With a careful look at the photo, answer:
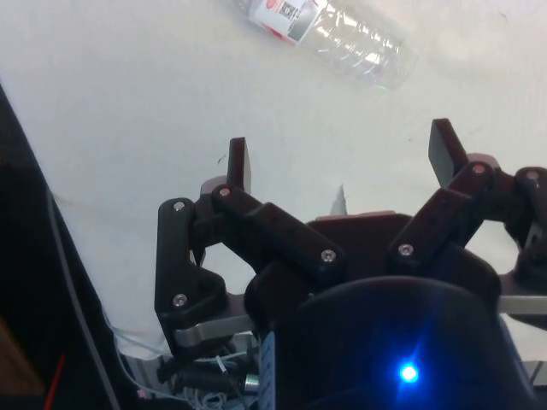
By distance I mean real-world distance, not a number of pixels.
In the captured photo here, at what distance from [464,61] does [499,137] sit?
0.114 m

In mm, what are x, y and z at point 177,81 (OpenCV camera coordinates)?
(-106, -143, 563)

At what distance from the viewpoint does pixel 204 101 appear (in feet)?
1.901

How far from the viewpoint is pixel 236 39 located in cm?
53.2

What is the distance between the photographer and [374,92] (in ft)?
1.875

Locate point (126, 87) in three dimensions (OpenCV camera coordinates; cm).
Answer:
(-16.2, -13.8, 56.9)

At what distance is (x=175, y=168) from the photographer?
64.3cm

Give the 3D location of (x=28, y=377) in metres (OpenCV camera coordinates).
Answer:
(-0.496, 0.330, 1.055)

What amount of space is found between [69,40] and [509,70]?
458 mm

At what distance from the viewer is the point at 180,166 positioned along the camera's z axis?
0.640 meters

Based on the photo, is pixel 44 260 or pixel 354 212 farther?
pixel 44 260

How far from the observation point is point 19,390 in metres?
1.089

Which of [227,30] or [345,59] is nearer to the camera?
[345,59]

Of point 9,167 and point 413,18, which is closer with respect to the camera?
point 413,18

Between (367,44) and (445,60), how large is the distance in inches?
4.66

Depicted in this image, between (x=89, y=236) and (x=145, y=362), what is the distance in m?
0.316

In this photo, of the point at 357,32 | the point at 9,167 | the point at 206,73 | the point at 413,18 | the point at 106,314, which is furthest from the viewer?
the point at 9,167

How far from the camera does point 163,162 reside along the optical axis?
2.088 ft

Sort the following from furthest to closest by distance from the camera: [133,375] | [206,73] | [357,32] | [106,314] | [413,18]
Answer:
[133,375], [106,314], [206,73], [413,18], [357,32]

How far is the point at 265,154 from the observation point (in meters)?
0.627

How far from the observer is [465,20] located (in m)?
0.517

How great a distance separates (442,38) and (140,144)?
1.161ft

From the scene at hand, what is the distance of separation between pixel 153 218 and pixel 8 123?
963 millimetres
